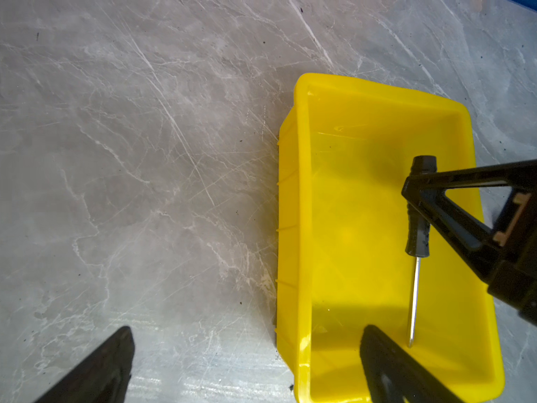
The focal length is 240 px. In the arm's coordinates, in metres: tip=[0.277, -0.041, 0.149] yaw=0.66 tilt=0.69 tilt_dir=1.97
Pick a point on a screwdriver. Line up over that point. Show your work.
Screwdriver: at (416, 236)
Spot straight below the gripper: (219, 292)
Error right in the picture ≈ 0.153 m
Error up in the picture ≈ 0.046 m
Picture right, in the arm's axes = (cos(yaw), sin(yaw)) = (cos(0.66), sin(0.66)) = (0.790, 0.613)
Picture up, in the arm's axes = (-sin(yaw), cos(yaw)) = (-0.613, 0.790)
Move = error right × picture right + error up × picture up = 0.153 × (0.790, 0.613) + 0.046 × (-0.613, 0.790) = (0.093, 0.130) m
Goal = tip + move = (0.277, -0.041) + (0.093, 0.130) = (0.370, 0.089) m
Length of the move = √(0.093² + 0.130²) = 0.160 m
Lined up already (within 0.02 m)? 0.160 ≥ 0.02, so no
